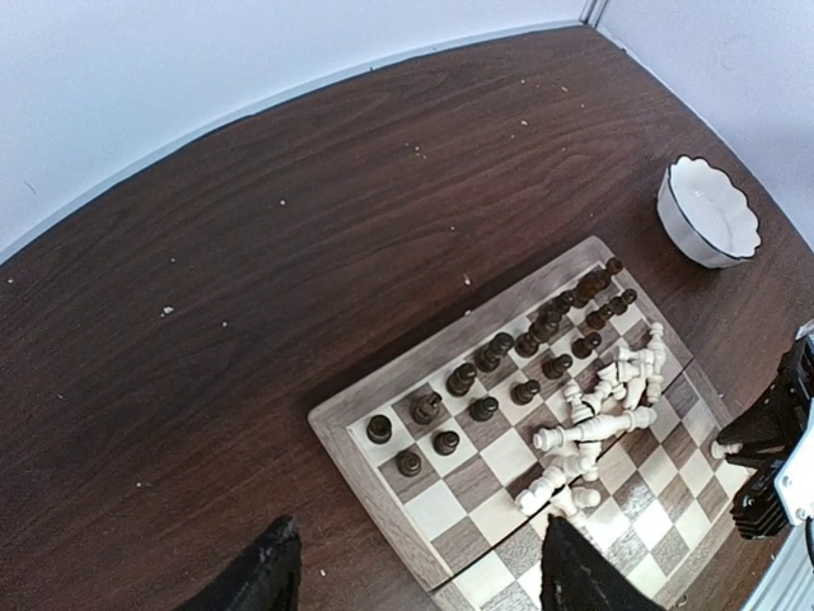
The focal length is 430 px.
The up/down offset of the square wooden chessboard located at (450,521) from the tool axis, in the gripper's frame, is 13.8 centimetres down.
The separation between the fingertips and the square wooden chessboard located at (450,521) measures 18.2 centimetres.
